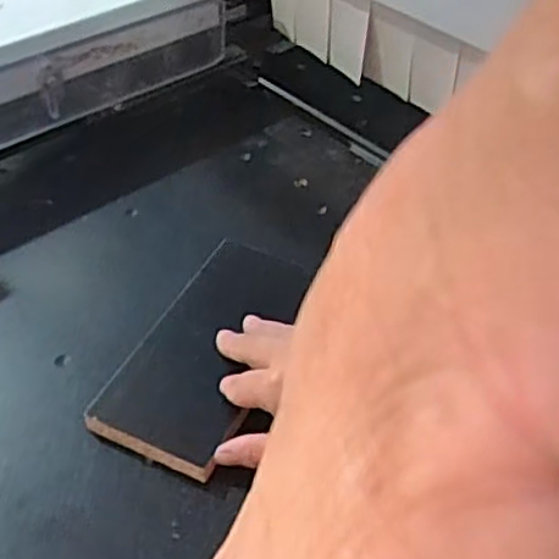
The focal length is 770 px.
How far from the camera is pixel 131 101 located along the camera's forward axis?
2.651 ft

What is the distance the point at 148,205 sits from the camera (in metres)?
0.682

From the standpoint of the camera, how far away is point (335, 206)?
70.3 cm

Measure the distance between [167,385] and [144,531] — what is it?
0.331ft

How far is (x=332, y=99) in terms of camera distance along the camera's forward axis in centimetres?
84.9

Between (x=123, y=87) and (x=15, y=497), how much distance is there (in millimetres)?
479

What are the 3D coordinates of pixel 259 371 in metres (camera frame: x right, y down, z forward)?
(-0.012, 0.057, 0.477)

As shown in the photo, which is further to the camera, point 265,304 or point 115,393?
point 265,304

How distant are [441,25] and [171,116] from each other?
12.49 inches

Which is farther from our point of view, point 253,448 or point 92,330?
point 92,330

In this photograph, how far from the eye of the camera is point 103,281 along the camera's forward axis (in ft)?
1.999

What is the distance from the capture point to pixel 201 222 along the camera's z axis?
658mm

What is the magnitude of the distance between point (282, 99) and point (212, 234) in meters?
0.272

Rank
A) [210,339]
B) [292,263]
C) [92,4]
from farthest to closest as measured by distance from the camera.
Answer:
[92,4] > [292,263] > [210,339]

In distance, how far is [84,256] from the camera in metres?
0.631

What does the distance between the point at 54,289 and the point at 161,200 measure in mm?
137

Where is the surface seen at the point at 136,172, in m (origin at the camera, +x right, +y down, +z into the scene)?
(-0.147, -0.109, 0.781)

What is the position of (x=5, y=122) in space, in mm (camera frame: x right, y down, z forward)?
(-249, -143, 692)

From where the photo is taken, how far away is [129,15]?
742 millimetres

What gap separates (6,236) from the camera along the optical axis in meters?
0.727

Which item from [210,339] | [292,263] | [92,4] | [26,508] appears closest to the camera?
[26,508]

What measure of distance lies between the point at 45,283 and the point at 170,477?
201 mm

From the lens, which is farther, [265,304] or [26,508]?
[265,304]
